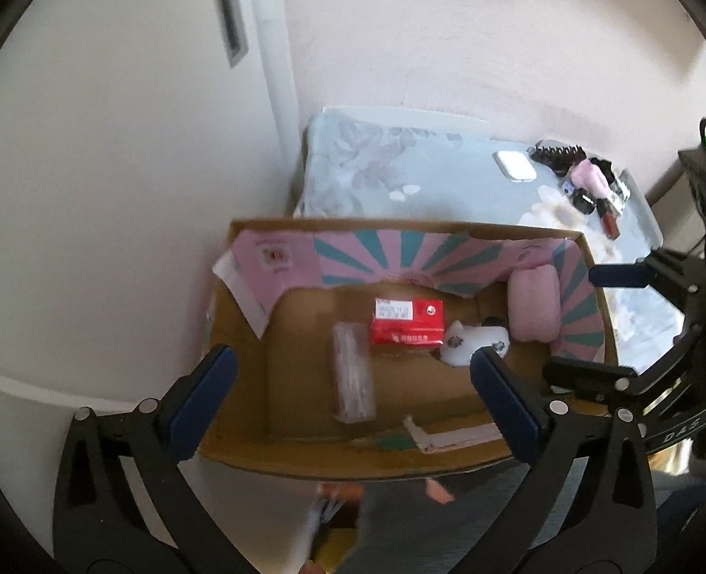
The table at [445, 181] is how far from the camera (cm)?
33.6 cm
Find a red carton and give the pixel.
[409, 320]
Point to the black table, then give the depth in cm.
Not found
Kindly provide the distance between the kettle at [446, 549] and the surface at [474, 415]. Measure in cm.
Kettle not visible
